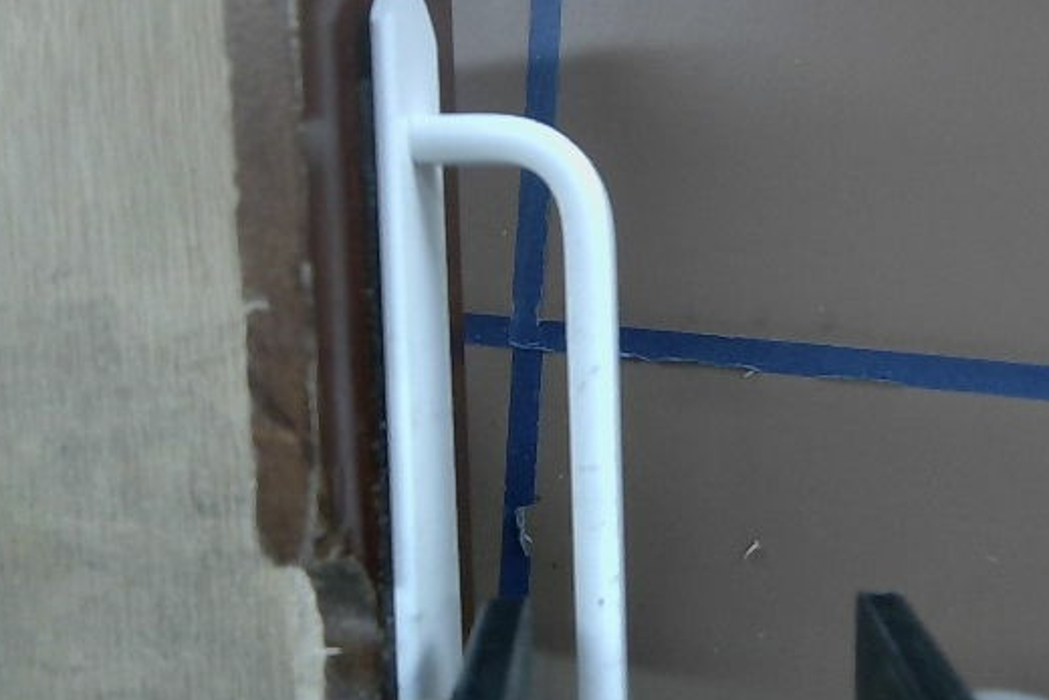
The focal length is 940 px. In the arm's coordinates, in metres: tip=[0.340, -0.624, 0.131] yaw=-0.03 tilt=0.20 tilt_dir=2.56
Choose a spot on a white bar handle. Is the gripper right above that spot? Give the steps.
White bar handle: at (418, 140)
Going straight down, the gripper lands at: (736, 494)
Gap right in the picture: about -0.036 m
Gap up in the picture: about 0.083 m
Picture right, in the arm's axes = (cos(yaw), sin(yaw)) = (cos(-0.03), sin(-0.03)) = (1.000, -0.030)
Picture up, in the arm's axes = (-sin(yaw), cos(yaw)) = (0.030, 1.000)
Move = gap right * picture right + gap up * picture up = -0.036 * (1.000, -0.030) + 0.083 * (0.030, 1.000) = (-0.034, 0.084) m
Target = tip + move = (0.340, -0.624) + (-0.034, 0.084) = (0.306, -0.540) m
Distance to move = sqrt((-0.034)^2 + 0.084^2) = 0.091 m
Lined up (within 0.02 m)? 0.091 >= 0.02, so no
